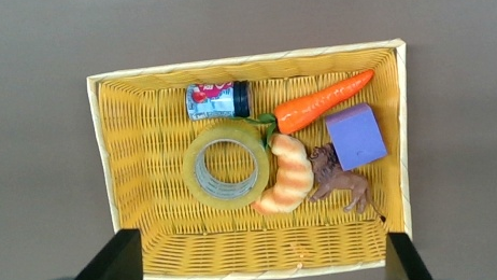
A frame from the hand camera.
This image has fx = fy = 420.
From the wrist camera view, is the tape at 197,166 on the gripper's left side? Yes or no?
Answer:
Yes
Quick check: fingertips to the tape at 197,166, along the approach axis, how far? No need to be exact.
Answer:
Around 37 centimeters to go.
